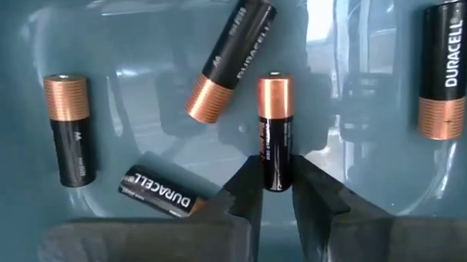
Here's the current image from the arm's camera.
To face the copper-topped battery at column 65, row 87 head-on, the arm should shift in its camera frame up.
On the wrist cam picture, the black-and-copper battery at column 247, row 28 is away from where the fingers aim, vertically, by six centimetres up.
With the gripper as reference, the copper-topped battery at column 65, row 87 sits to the left.
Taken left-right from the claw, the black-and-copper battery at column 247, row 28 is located one centimetre to the left.
